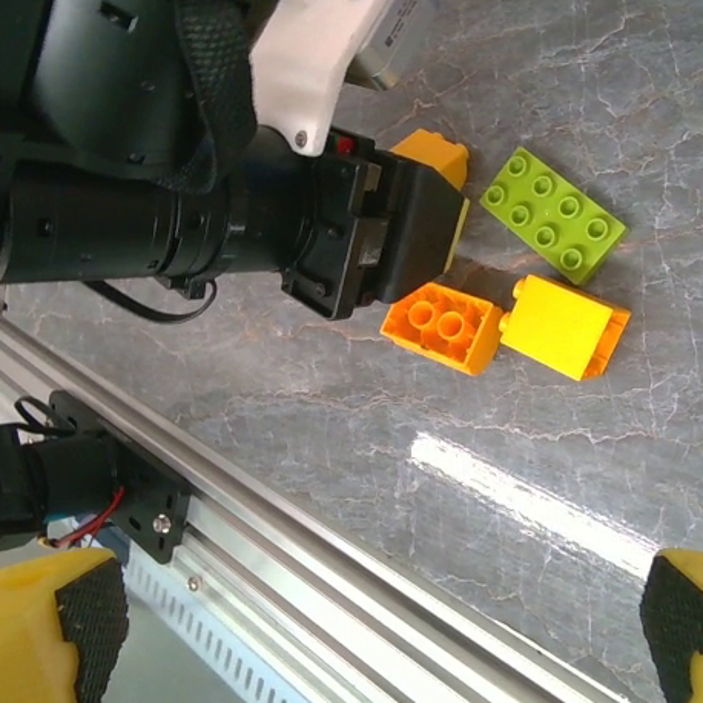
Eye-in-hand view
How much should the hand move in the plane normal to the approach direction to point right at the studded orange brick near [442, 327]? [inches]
Right: 1.1in, down: 1.6in.
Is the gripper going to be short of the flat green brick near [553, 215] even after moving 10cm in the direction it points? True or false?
True.
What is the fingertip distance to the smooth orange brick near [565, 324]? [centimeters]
17.2cm.
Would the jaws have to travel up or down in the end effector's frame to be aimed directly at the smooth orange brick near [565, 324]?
Down.
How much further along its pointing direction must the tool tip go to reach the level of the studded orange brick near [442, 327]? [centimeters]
18.5cm.
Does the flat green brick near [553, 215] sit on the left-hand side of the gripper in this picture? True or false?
False.
